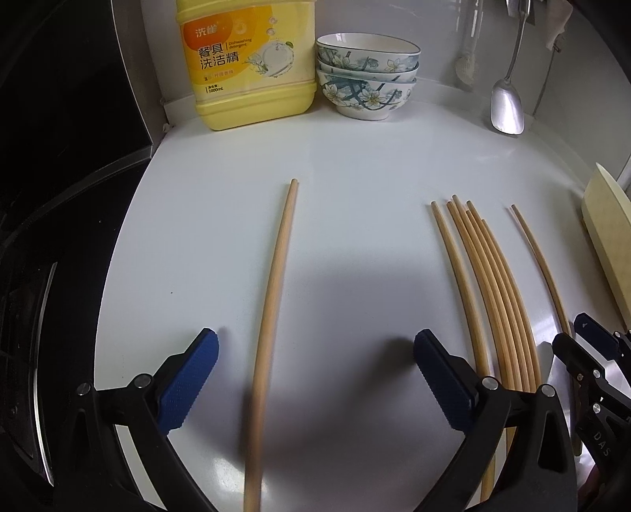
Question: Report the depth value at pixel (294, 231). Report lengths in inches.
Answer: Its depth is about 6.0 inches.

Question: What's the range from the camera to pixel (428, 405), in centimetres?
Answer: Approximately 9.5 centimetres.

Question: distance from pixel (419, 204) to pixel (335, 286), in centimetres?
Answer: Around 9.5 centimetres.

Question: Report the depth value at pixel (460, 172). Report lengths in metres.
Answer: It's 0.196 metres away.

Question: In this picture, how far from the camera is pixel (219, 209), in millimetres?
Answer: Maybe 165 millimetres.

